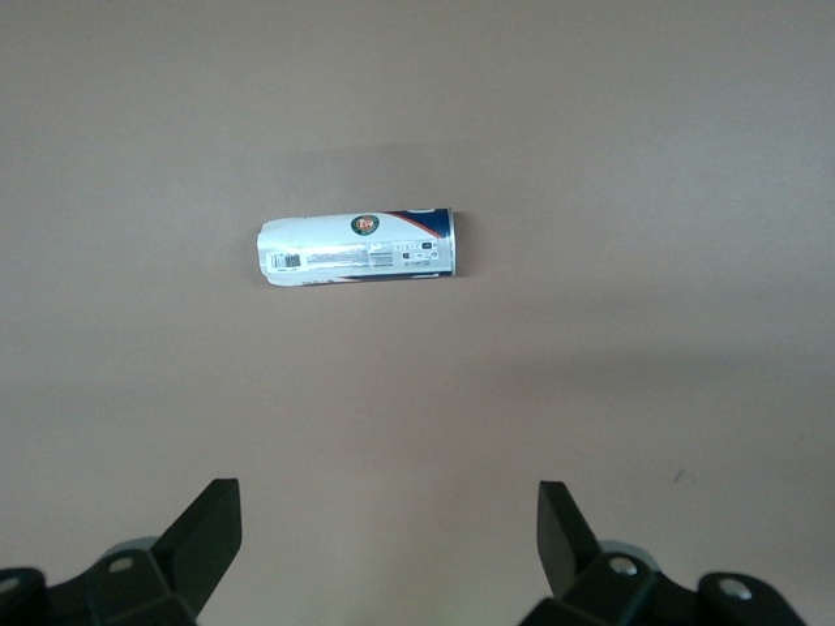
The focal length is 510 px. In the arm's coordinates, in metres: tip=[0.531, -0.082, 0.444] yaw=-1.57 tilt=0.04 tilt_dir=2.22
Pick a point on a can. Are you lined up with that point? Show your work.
Can: at (384, 244)
Spot straight below the gripper: (424, 329)
Offset right in the picture ≈ -0.037 m
Offset up in the picture ≈ 0.100 m
Picture right, in the arm's axes = (cos(yaw), sin(yaw)) = (cos(-1.57), sin(-1.57)) = (0.001, -1.000)
Picture up, in the arm's axes = (-sin(yaw), cos(yaw)) = (1.000, 0.001)
Move = offset right · picture right + offset up · picture up = -0.037 · (0.001, -1.000) + 0.100 · (1.000, 0.001) = (0.100, 0.037) m
Target = tip + move = (0.531, -0.082) + (0.100, 0.037) = (0.631, -0.045) m
Distance to move = √(0.100² + 0.037²) = 0.107 m
Lined up (within 0.02 m)? 0.107 ≥ 0.02, so no
